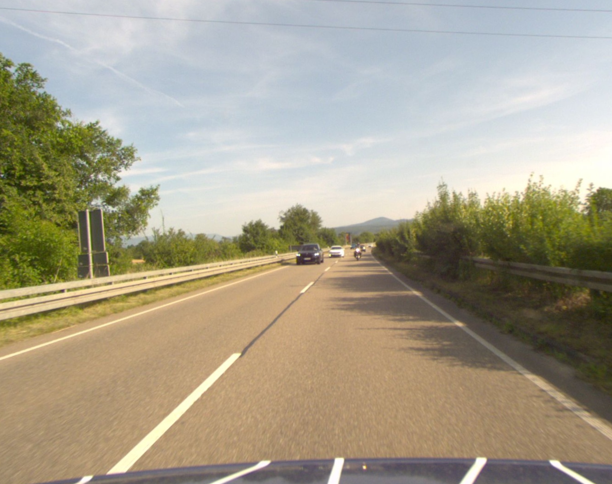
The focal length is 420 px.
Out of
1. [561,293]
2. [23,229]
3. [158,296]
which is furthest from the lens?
[23,229]

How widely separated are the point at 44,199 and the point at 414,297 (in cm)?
2684

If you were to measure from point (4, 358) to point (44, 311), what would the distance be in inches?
83.6

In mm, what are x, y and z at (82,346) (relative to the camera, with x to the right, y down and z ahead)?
(-4063, 1928, 8094)

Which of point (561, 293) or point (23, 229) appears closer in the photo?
point (561, 293)

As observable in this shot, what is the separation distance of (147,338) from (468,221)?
27.1ft

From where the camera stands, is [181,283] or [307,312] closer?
[307,312]

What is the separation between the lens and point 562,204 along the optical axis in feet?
27.7

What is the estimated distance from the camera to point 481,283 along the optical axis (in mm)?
11876

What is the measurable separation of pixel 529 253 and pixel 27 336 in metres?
10.1

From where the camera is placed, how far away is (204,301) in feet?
45.6

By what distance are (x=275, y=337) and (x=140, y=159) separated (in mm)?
35278

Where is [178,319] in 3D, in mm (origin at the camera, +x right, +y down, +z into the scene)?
(-3074, 1907, 10601)

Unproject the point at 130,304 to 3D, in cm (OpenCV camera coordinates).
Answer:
(-511, 186, 1288)

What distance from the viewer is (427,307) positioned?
10.5 metres

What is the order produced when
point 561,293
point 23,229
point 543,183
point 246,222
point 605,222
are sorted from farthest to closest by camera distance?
point 246,222 → point 23,229 → point 543,183 → point 561,293 → point 605,222

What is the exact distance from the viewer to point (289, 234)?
238 ft

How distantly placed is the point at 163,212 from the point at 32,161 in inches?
347

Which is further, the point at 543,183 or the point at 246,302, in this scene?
the point at 246,302

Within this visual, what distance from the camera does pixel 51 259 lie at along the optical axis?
16.1 meters

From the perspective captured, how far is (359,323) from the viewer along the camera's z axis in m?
8.81

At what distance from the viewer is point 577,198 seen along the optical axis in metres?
8.43

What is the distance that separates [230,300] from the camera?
13748mm
